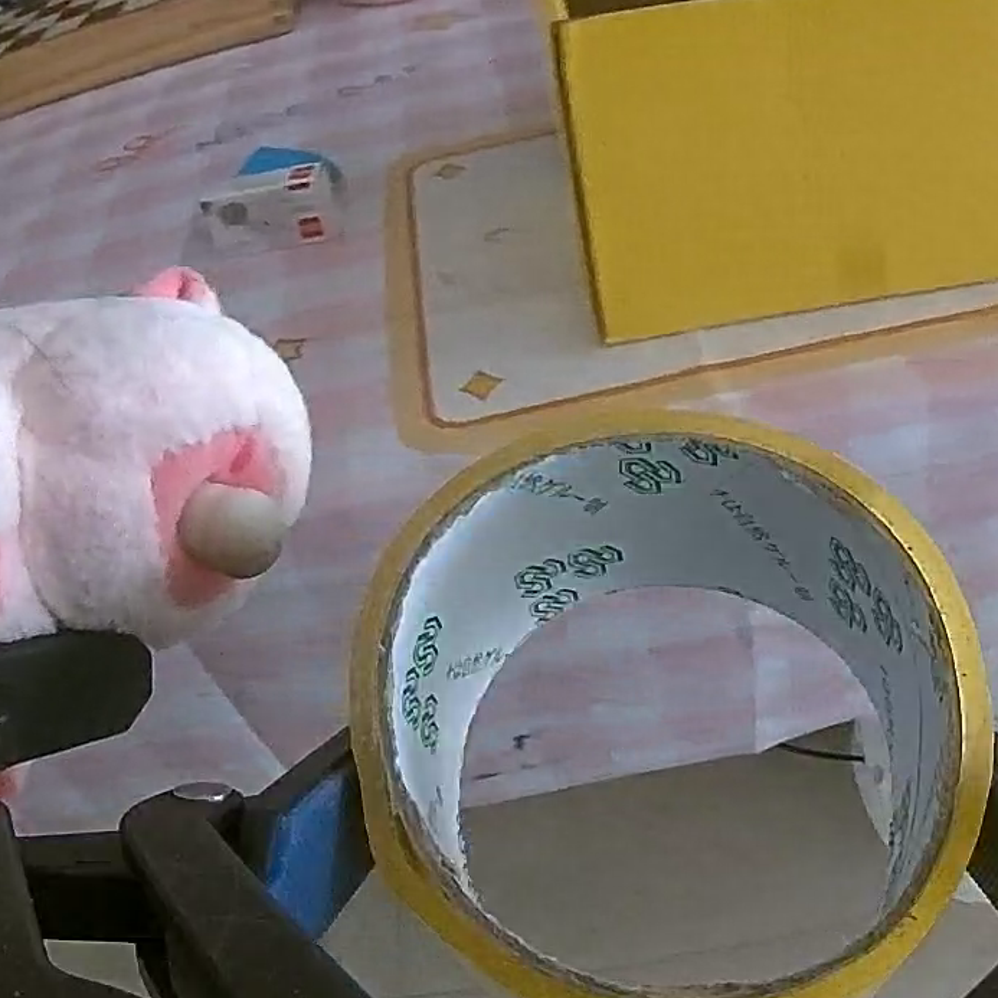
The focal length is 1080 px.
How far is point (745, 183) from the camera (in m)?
0.323
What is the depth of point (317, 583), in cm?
34.0
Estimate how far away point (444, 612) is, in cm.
13.5
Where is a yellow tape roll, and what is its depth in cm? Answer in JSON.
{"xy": [579, 511], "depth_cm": 14.5}
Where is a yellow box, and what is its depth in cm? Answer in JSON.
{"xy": [892, 64], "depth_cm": 30.0}
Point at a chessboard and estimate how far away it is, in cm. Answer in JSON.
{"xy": [180, 5], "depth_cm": 59.6}
